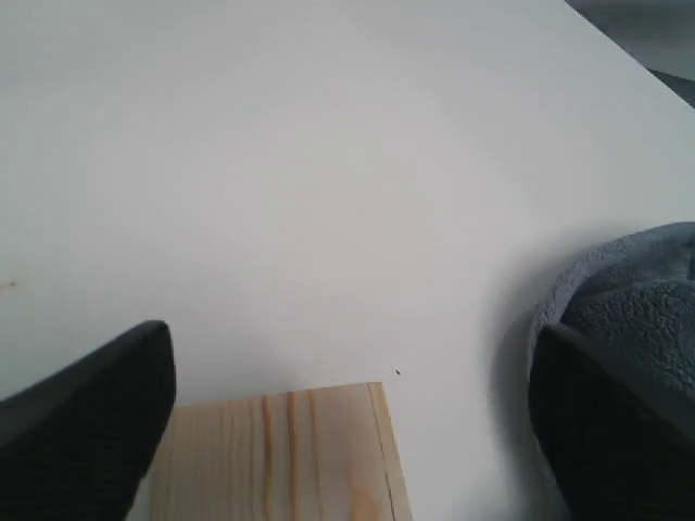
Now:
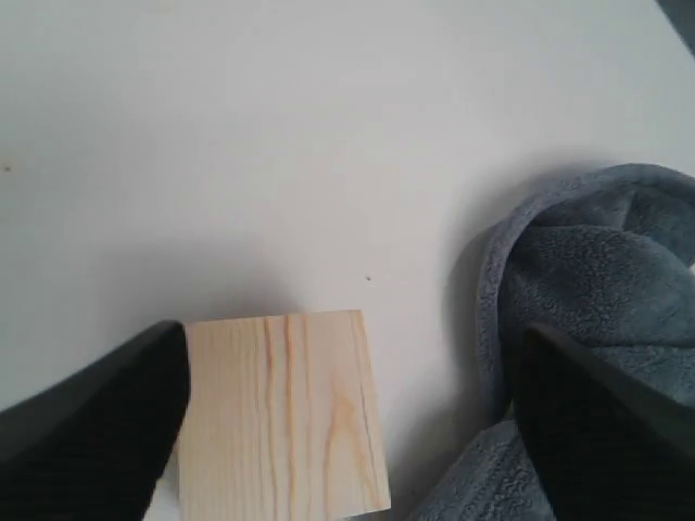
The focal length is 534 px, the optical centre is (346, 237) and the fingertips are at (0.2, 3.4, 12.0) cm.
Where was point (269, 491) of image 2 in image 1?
out of view
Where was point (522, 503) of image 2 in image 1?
out of view
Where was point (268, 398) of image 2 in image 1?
[266, 499]
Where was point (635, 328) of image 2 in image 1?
out of view
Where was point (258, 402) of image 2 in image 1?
[253, 506]
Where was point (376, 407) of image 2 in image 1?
[408, 509]
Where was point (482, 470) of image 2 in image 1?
out of view
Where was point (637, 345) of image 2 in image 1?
out of view
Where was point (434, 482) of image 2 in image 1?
out of view
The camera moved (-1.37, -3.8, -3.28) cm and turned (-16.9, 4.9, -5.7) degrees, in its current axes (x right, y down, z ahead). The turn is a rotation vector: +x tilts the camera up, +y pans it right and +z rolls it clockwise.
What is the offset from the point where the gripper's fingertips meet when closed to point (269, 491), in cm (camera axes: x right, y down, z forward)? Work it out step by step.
In image 1: out of view, so can't triangulate
Depth ≈ 20.1 cm
Right of the camera ≈ -2.9 cm
Down from the camera ≈ 9.4 cm
Offset = (right, down, depth) − fingertips = (-2.9, 9.4, 20.1) − (0.2, 3.4, 12.0) = (-3.1, 6.0, 8.1) cm
If I closed now, would that point be between the fingertips? no
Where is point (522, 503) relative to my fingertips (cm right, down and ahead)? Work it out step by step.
In image 1: out of view, so can't triangulate
Depth ≈ 24.7 cm
Right of the camera ≈ 8.0 cm
Down from the camera ≈ 12.1 cm
Offset = (right, down, depth) − fingertips = (8.0, 12.1, 24.7) − (0.2, 3.4, 12.0) = (7.8, 8.7, 12.7) cm
If I closed now, would that point be between the fingertips? no
